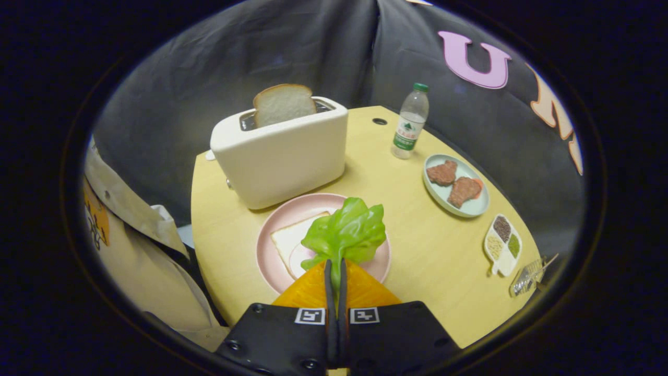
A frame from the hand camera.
- Can the camera see the pink plate right now? (Y/N)
- Y
- Locate a white toaster and estimate the distance from the camera (centimetres).
- x=279, y=154, 21.9 centimeters
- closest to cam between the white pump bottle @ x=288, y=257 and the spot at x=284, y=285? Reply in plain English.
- I don't see a white pump bottle.
- Work out which of the round yellow table @ x=433, y=261 and the spot at x=356, y=148 is closer to the camera. Reply in plain English.
- The round yellow table @ x=433, y=261 and the spot at x=356, y=148 differ in depth, and the closer of them is the round yellow table @ x=433, y=261.
